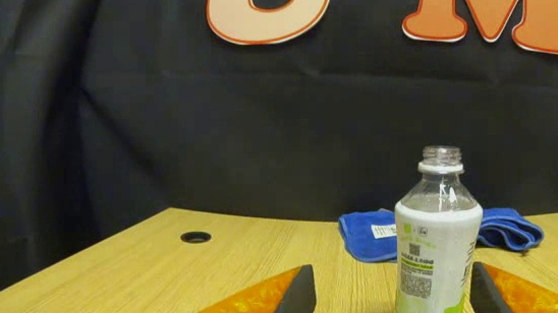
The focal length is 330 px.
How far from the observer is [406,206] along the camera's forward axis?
18.4 centimetres

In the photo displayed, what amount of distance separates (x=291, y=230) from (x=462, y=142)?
1.193 ft

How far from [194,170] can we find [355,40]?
0.43 m

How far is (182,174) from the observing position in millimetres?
682

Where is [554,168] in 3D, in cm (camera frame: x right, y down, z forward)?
(52.9, 3.8, 46.8)

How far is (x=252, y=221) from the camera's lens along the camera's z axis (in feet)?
2.12

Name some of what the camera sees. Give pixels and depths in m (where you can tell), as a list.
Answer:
- counter [146,269]: 0.415 m
- water bottle [436,258]

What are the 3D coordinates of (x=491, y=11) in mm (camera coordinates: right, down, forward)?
(359, -299, 432)

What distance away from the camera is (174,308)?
12.90 inches

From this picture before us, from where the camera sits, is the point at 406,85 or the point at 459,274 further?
the point at 406,85

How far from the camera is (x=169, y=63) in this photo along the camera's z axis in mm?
642

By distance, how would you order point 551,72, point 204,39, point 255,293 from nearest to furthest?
1. point 255,293
2. point 551,72
3. point 204,39

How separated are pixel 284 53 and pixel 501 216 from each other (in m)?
0.49

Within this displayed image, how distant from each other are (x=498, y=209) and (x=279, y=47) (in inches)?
21.21

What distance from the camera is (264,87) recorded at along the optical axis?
59.2cm

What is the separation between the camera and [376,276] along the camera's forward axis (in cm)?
39.5

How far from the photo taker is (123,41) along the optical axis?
65.7 cm

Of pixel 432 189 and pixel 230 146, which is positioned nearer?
pixel 432 189
